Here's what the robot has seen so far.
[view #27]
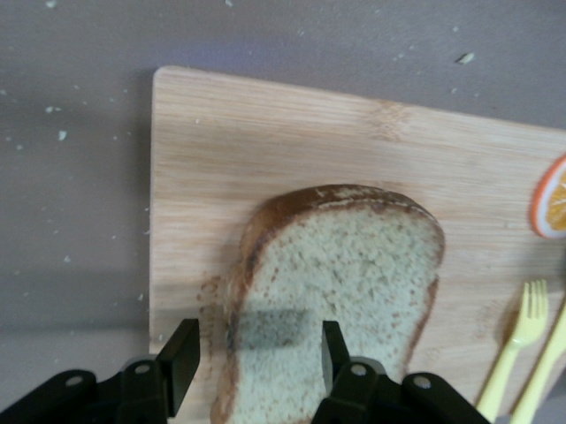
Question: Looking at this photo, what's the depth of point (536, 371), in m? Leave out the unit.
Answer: 0.271

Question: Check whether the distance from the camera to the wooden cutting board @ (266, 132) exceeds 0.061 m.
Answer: yes

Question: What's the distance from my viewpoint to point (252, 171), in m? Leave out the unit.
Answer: 0.146

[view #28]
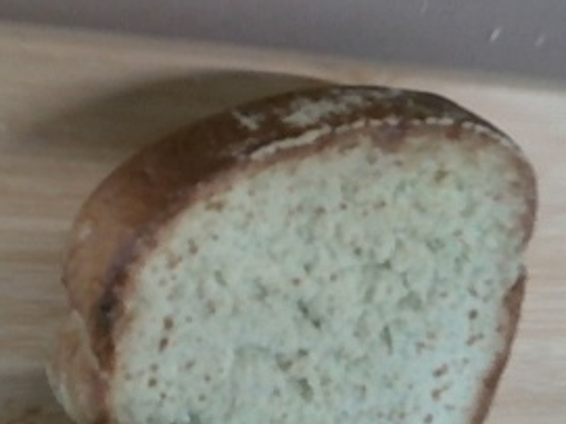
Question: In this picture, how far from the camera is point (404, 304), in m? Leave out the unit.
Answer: 0.165

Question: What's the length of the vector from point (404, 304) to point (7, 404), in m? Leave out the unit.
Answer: 0.094

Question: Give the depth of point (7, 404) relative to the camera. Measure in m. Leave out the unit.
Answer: 0.185

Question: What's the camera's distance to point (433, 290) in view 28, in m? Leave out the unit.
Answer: 0.167

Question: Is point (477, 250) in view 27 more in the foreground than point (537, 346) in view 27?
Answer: yes

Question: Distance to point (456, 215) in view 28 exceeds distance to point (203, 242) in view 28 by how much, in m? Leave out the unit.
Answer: 0.023

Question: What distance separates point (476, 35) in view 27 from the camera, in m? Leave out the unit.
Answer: 0.163

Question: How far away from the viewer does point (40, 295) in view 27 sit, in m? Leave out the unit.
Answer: 0.156

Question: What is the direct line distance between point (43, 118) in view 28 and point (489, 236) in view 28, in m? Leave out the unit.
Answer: 0.094

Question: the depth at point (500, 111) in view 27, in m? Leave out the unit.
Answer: 0.185

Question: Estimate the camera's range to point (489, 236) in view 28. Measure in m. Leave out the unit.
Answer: 0.168

